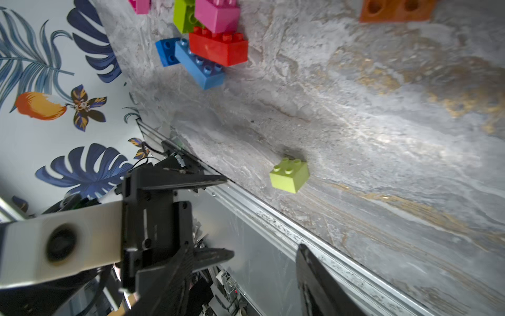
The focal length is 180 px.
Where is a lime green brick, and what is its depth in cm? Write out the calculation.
Pixel: (290, 172)
Endpoints: (272, 169), (307, 179)
Size in pixels = sqrt((307 - 272)**2 + (179 - 169)**2) = 36 px
Real size ~ 4.0 cm
Distance from the camera = focal length * real size / size in pixels = 180 * 4.0 / 36 = 20.0 cm
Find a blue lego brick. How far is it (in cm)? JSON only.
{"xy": [207, 74], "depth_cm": 21.1}
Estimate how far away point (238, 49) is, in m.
0.178
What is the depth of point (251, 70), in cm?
19.6
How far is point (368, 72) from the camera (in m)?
0.127
